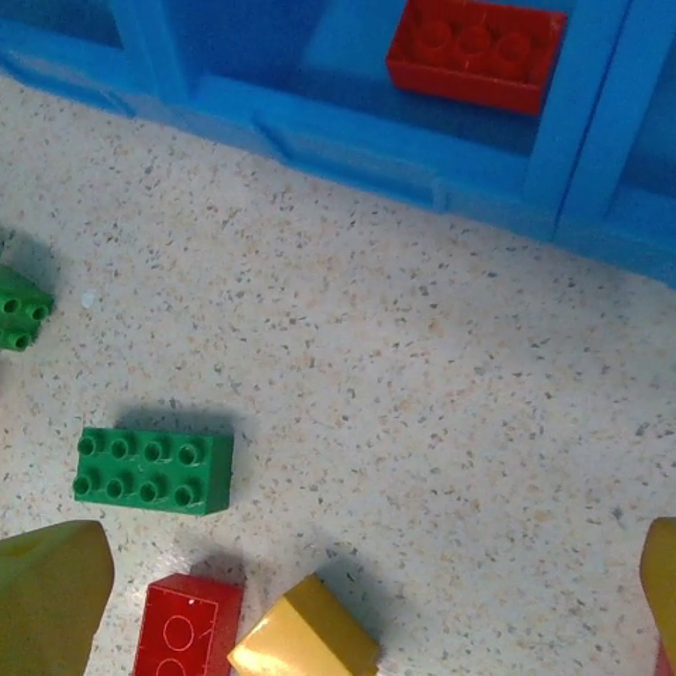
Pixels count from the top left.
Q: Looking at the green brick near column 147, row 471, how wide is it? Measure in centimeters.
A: 3.0 centimeters
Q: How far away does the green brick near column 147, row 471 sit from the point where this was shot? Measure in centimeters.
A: 22.8 centimeters
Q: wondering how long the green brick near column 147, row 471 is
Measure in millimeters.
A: 66 millimeters
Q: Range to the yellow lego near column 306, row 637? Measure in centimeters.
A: 18.9 centimeters
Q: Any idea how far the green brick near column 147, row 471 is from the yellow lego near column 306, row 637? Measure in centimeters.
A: 9.4 centimeters
